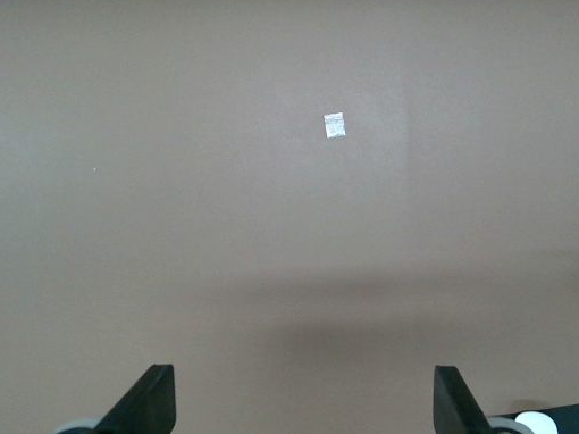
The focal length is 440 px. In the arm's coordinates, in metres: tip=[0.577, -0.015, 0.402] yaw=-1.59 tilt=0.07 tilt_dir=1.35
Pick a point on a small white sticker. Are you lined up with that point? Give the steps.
Small white sticker: pixel (333, 119)
Where the gripper would land: (345, 233)
Gap right in the image: about -0.014 m
Gap up in the image: about 0.147 m
Image right, in the arm's axes = (cos(yaw), sin(yaw)) = (cos(-1.59), sin(-1.59)) = (-0.019, -1.000)
Image up, in the arm's axes = (-sin(yaw), cos(yaw)) = (1.000, -0.019)
Move = gap right * image right + gap up * image up = -0.014 * (-0.019, -1.000) + 0.147 * (1.000, -0.019) = (0.147, 0.011) m
Goal = tip + move = (0.577, -0.015) + (0.147, 0.011) = (0.724, -0.004) m
Distance to move = sqrt(0.147^2 + 0.011^2) = 0.147 m
Lined up (within 0.02 m)? 0.147 >= 0.02, so no
